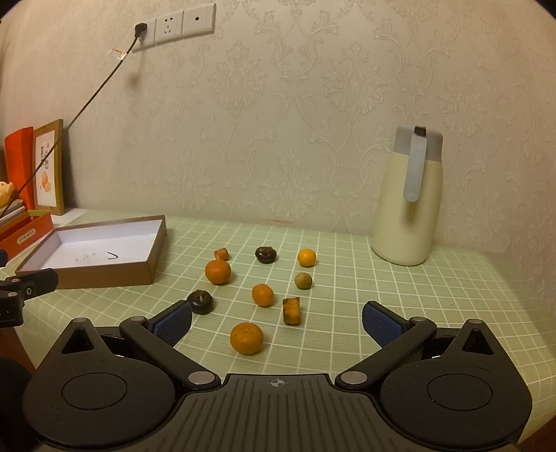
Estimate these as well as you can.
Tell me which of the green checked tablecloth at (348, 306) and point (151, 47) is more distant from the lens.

Point (151, 47), I'd say.

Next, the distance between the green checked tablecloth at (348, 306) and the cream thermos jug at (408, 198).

20.1 centimeters

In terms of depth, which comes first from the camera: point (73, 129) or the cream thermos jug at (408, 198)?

The cream thermos jug at (408, 198), it seems.

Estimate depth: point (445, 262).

I'd say 49.8 centimeters.

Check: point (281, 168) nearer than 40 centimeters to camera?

no

